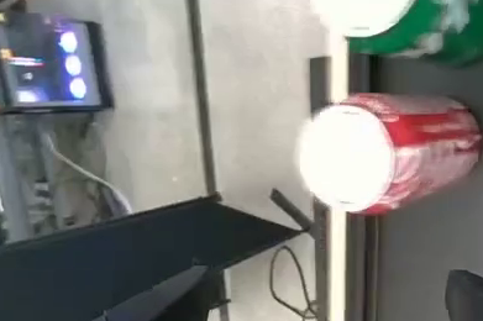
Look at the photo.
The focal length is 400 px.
**Question:** To move the green can located at 447,29 away from the middle of the image, do I slide it right or left?
**Answer:** right

**Question:** The green can located at 447,29 would linger in the frame longest under a pan in which direction, left or right?
**Answer:** right

